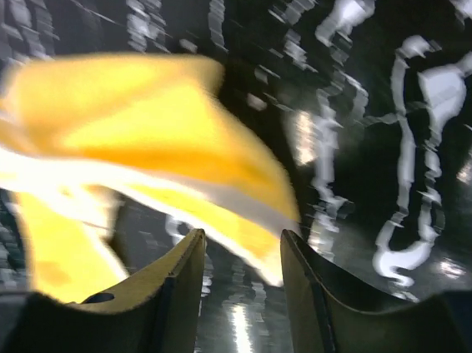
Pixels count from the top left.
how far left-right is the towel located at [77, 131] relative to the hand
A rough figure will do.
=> 9 centimetres to the left
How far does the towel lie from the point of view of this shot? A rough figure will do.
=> 18 centimetres
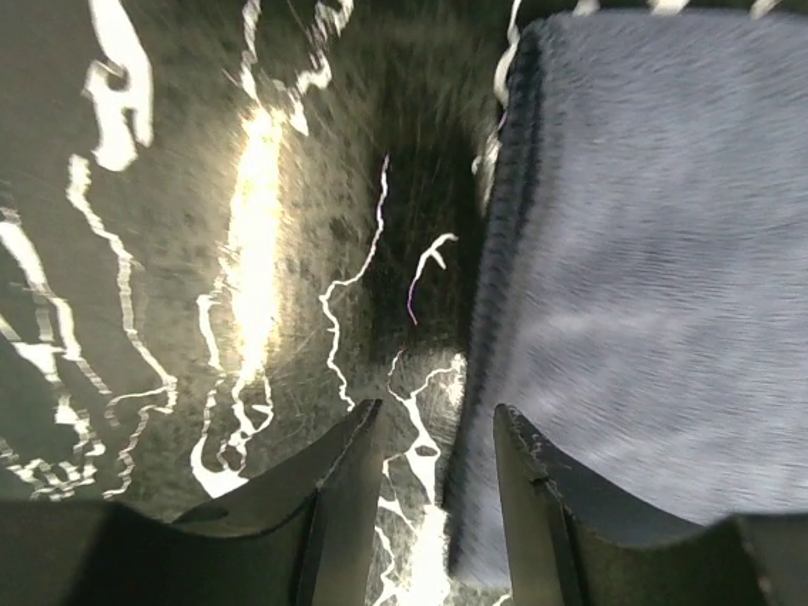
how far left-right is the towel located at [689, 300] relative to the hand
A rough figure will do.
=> 7 centimetres to the right
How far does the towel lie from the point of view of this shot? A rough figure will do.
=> 16 centimetres
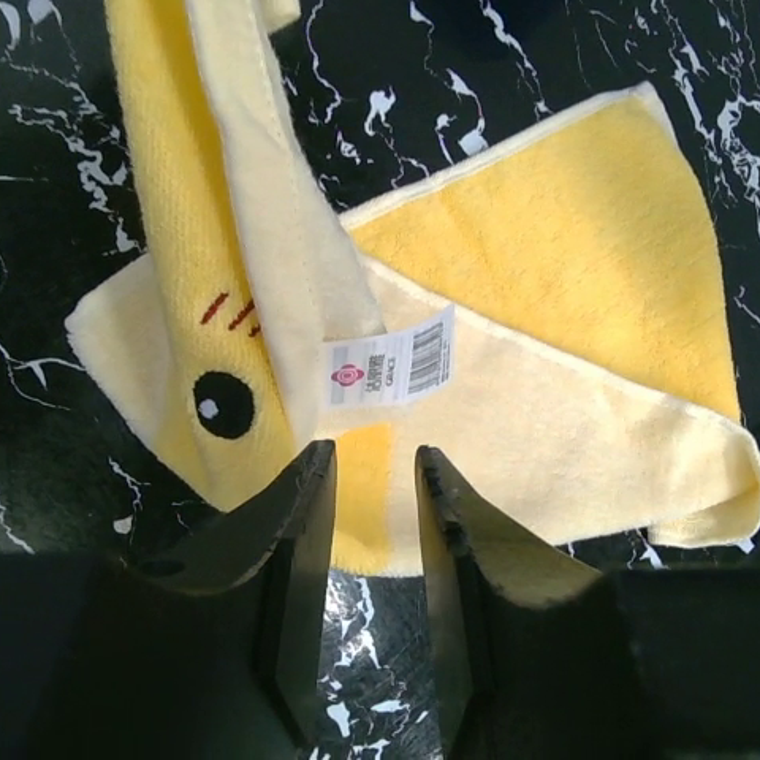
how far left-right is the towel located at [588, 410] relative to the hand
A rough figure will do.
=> 10 centimetres to the right
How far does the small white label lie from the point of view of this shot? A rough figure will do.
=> 19 centimetres
